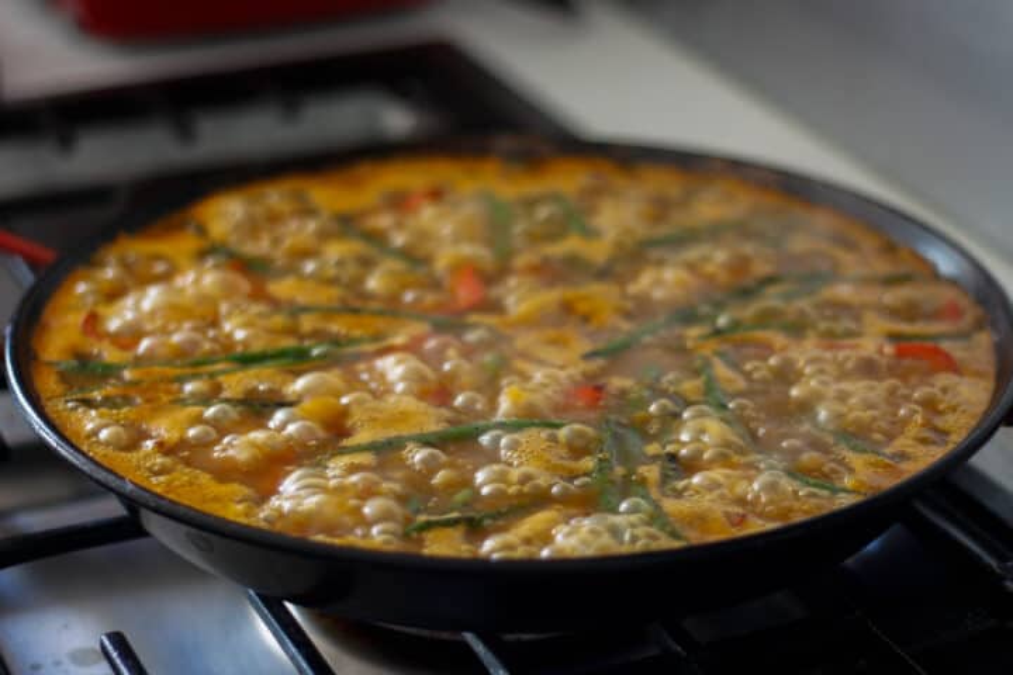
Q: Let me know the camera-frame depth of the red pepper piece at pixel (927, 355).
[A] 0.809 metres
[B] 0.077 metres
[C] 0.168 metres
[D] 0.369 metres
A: A
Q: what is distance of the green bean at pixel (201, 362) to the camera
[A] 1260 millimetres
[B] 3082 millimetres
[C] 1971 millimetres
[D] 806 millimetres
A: D
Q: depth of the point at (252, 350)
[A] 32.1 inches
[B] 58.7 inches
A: A
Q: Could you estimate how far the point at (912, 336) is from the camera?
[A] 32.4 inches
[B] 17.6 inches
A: A
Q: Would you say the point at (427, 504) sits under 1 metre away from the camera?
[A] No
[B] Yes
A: B
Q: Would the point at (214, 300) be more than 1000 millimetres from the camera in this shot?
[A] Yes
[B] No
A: B
